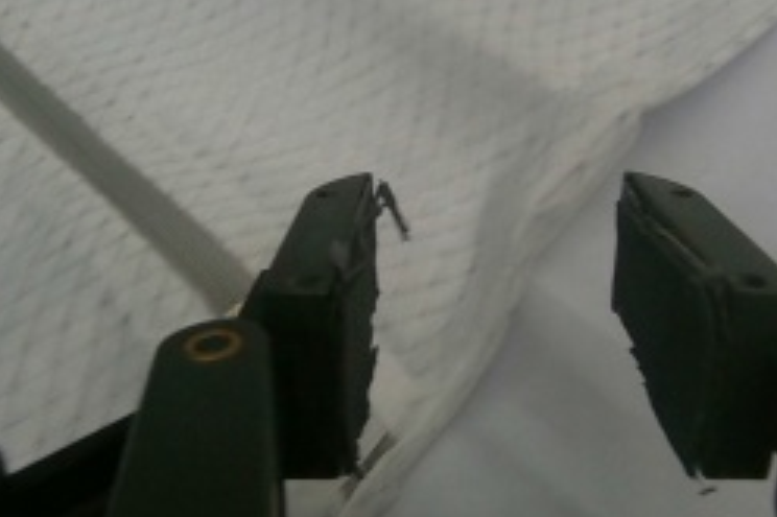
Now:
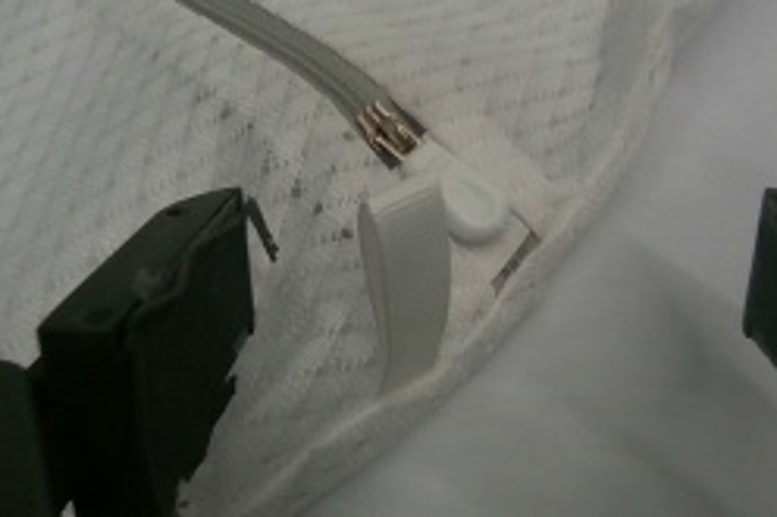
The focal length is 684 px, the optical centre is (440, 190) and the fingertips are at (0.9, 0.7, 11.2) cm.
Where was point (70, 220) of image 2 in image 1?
out of view
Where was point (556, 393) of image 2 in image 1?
out of view
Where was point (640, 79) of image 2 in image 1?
[500, 285]
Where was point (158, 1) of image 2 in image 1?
[61, 173]
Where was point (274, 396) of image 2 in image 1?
out of view
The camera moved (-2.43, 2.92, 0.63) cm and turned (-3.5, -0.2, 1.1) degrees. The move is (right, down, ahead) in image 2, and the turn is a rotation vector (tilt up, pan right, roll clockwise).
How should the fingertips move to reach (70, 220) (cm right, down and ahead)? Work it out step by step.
Same point in image 1: out of view, so can't triangulate
Estimated depth ~ 12.4 cm
Right of the camera = (x - centre x) * depth / focal length = (70 - 440) * 12.4 / 684 = -6.7 cm
Down from the camera = (y - centre y) * depth / focal length = (220 - 190) * 12.4 / 684 = 0.5 cm
From the fingertips = (right, down, depth) - fingertips = (-6.7, 0.5, 12.4) - (0.9, 0.7, 11.2) = (-7.6, -0.2, 1.2) cm
If I closed now, would that point be between the fingertips? no
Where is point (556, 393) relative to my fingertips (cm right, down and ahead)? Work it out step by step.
Same point in image 1: out of view, so can't triangulate
Estimated depth ~ 12.2 cm
Right of the camera = (x - centre x) * depth / focal length = (556 - 440) * 12.2 / 684 = 2.1 cm
Down from the camera = (y - centre y) * depth / focal length = (393 - 190) * 12.2 / 684 = 3.6 cm
From the fingertips = (right, down, depth) - fingertips = (2.1, 3.6, 12.2) - (0.9, 0.7, 11.2) = (1.2, 2.9, 1.0) cm
If I closed now, would that point be between the fingertips? no
